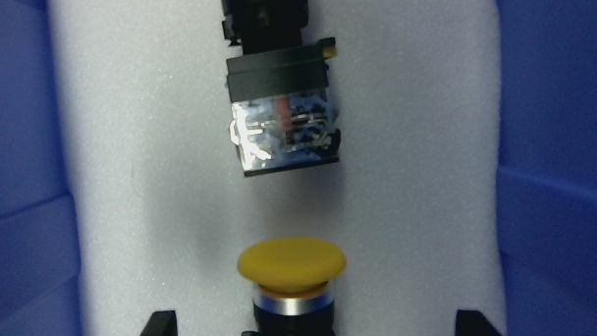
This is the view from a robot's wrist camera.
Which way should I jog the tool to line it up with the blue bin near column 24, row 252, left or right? Going by the photo, left.
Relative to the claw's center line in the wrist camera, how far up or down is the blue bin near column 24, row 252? About 2.6 centimeters up.
